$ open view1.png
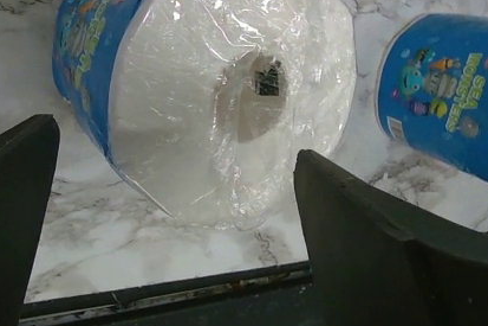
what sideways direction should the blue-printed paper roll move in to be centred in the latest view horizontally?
left
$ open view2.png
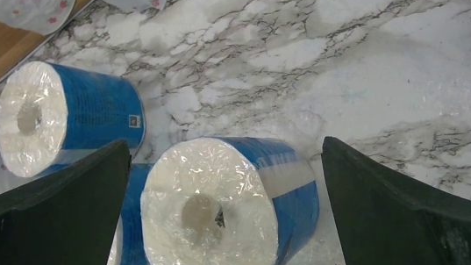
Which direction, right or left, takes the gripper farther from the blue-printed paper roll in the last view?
right
